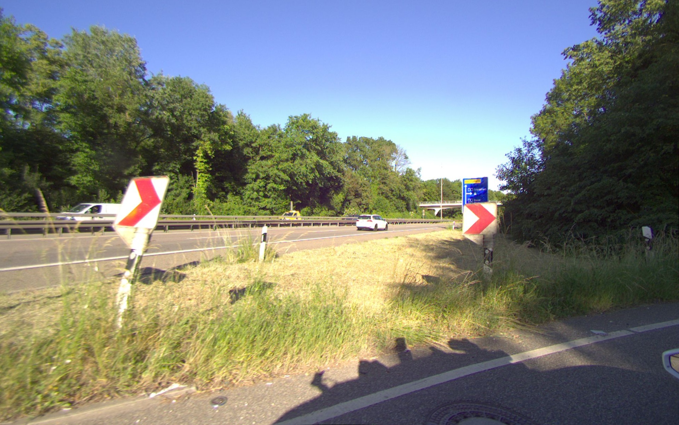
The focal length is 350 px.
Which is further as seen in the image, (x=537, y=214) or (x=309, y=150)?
(x=309, y=150)

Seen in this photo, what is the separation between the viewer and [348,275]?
28.1 ft

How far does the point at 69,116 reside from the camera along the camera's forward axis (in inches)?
1448

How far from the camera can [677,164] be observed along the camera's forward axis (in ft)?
53.1

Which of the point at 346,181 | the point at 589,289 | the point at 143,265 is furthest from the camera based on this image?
the point at 346,181

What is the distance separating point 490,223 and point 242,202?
54796mm

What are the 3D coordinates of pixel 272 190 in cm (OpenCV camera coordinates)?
(-1192, -414, 5995)

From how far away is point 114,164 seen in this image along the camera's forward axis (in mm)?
40355

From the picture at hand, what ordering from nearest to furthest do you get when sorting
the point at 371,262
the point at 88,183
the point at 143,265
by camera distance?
the point at 143,265
the point at 371,262
the point at 88,183

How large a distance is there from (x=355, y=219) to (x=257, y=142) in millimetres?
34993

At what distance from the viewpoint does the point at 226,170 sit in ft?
185

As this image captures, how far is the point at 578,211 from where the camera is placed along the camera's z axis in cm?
1545

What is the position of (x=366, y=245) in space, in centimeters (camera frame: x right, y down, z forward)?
(109, 135, 1578)

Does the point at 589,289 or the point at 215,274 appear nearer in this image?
the point at 589,289

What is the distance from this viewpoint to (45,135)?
141 feet

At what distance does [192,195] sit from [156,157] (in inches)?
271

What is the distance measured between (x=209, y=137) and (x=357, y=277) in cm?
4246

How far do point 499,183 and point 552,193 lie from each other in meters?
9.39

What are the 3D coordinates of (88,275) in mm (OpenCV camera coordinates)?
(-5144, 1169, 7069)

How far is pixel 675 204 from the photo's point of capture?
14.6 meters

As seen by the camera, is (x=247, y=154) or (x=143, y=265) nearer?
(x=143, y=265)

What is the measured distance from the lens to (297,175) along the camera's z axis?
5889 centimetres

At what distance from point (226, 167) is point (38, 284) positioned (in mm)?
52760
